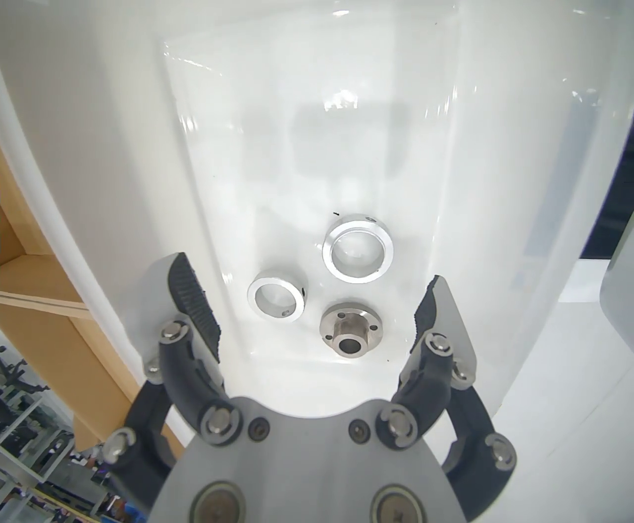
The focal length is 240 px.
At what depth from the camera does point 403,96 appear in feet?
0.43

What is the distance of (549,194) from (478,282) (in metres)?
0.07

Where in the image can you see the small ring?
(278,316)

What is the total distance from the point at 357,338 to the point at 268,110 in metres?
0.18

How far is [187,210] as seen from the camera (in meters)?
0.19

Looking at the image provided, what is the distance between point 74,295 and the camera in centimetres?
17.4

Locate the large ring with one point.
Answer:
(357,223)

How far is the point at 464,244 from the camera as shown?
0.17m

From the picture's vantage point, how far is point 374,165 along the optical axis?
0.492 ft

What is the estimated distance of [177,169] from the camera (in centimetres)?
17.4

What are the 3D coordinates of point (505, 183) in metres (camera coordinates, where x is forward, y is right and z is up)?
(0.143, 0.124, 0.051)

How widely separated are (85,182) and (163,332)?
0.14m

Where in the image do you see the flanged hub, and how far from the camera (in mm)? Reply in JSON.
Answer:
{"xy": [347, 327], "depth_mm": 196}

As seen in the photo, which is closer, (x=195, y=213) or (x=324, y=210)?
(x=324, y=210)

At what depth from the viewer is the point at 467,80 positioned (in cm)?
12.1

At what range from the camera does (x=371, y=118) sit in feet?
0.45

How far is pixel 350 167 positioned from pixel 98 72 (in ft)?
0.59

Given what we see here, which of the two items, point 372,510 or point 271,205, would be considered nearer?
point 372,510

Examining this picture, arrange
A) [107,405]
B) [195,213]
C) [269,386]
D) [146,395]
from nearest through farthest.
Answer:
1. [146,395]
2. [195,213]
3. [269,386]
4. [107,405]

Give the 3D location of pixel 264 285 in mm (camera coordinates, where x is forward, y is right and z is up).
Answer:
(209, -39, -18)
